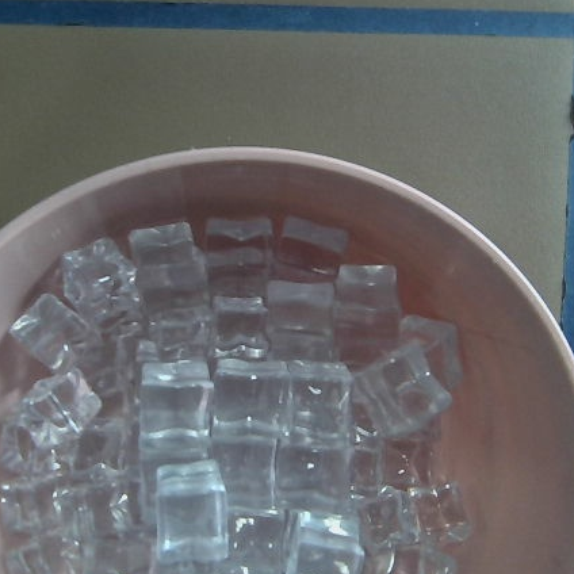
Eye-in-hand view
<question>Tapping the ice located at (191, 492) on its right edge sends it which way, toward the centre or away from the centre of the image?</question>
<answer>Away from the centre.</answer>
<question>Would the horizontal pixel coordinate of the centre be larger than that of the ice?</question>
<answer>Yes.</answer>
